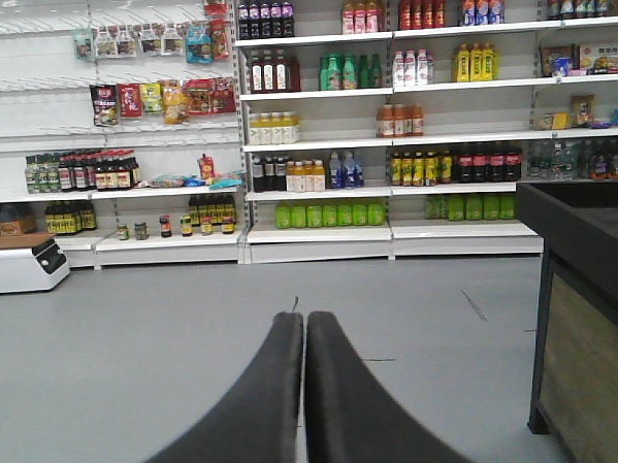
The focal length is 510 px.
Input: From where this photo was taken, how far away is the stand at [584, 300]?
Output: Close to 1193 millimetres.
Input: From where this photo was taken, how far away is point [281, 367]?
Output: Close to 90 millimetres.
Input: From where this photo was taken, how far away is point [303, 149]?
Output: Close to 3179 millimetres.
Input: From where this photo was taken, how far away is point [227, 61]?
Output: Close to 3179 millimetres.
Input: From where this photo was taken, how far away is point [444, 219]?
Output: Close to 3286 millimetres.
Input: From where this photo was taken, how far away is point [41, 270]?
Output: Close to 2797 millimetres.
